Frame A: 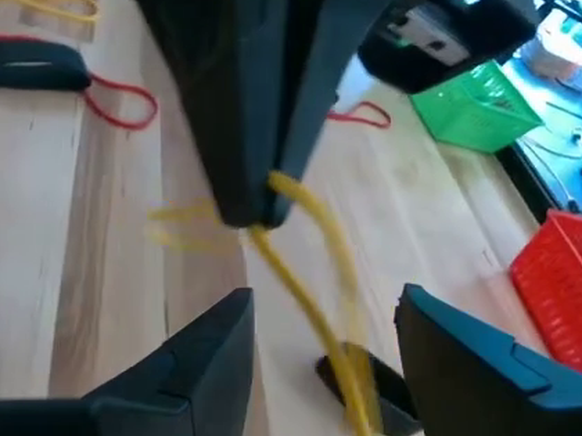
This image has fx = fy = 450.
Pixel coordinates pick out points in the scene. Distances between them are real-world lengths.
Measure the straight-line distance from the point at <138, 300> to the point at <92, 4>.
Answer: Roughly 241mm
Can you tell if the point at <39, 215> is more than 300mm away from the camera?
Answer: No
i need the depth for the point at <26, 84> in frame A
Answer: Roughly 245mm
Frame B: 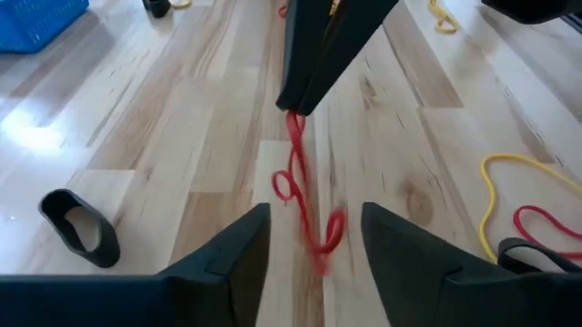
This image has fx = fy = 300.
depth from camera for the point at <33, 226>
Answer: Roughly 183mm
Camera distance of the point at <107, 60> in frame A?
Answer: Roughly 295mm
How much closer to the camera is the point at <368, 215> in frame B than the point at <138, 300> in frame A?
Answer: 102mm
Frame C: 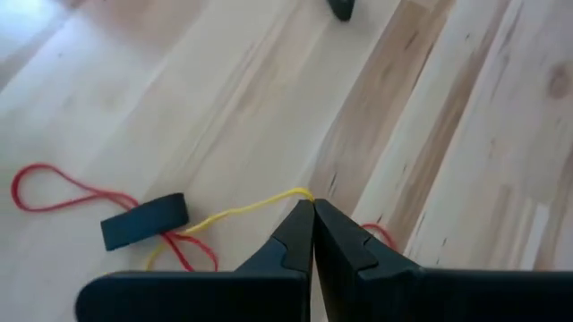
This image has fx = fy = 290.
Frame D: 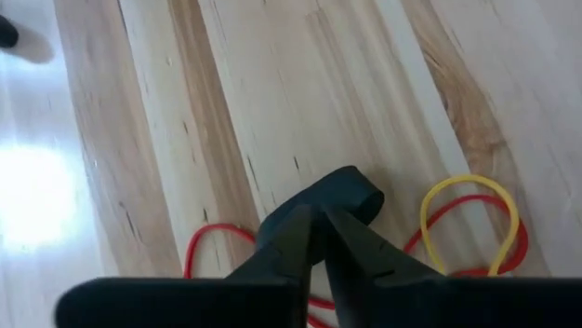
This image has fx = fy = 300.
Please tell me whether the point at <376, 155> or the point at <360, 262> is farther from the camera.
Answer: The point at <376, 155>
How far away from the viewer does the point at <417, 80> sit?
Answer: Roughly 122mm
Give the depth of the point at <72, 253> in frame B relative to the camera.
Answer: Roughly 172mm
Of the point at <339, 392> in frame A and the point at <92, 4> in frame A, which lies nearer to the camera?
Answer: The point at <339, 392> in frame A
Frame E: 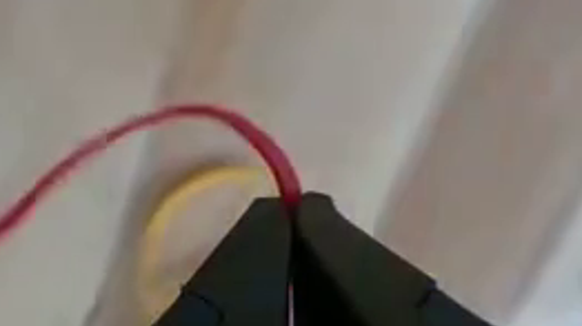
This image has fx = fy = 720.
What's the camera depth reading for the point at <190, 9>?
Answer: Roughly 126mm
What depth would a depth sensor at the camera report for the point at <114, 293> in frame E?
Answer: Roughly 153mm
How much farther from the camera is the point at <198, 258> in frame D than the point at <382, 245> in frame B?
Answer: 52mm
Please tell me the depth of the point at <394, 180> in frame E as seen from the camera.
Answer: Roughly 153mm
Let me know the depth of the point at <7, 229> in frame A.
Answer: Roughly 193mm
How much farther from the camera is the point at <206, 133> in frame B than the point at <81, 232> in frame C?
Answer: 46mm
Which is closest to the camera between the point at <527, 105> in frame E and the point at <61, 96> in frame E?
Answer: The point at <61, 96> in frame E
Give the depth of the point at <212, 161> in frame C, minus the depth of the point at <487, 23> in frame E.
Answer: 68mm
